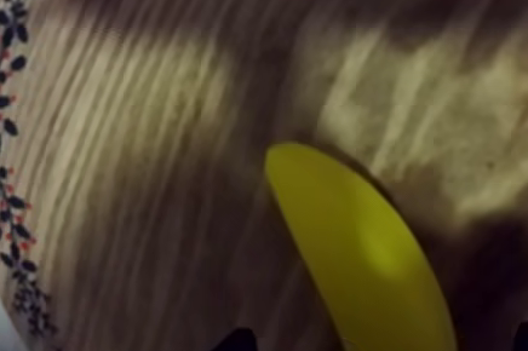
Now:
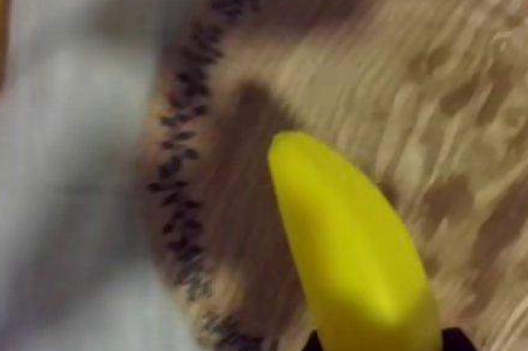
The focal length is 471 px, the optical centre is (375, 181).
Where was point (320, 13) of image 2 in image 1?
out of view
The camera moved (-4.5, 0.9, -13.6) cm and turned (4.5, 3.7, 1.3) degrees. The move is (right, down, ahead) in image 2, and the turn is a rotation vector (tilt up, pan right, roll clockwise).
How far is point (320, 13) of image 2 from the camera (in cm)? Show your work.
Same point in image 1: out of view, so can't triangulate
Depth ~ 26.9 cm
